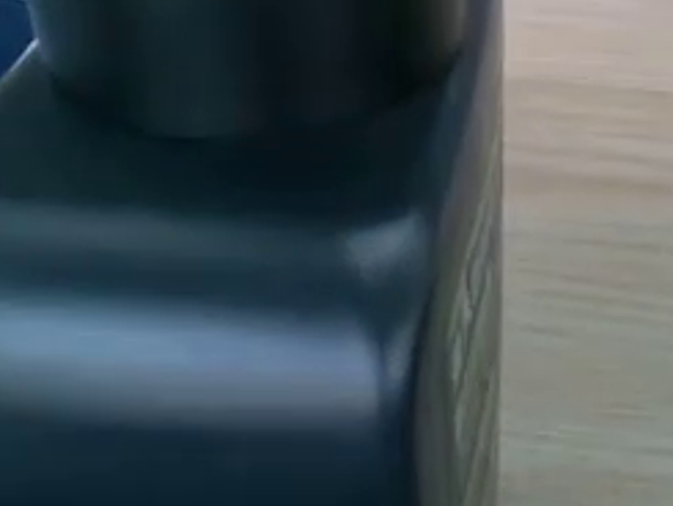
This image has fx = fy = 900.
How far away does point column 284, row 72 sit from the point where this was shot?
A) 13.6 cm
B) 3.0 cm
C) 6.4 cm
C
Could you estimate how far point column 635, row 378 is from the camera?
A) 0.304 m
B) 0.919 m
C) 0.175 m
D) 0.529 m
C
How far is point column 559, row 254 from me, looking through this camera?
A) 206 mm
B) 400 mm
A
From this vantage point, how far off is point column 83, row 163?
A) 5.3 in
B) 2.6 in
B
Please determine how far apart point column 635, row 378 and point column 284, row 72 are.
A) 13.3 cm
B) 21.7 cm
A
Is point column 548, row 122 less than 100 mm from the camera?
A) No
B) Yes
A
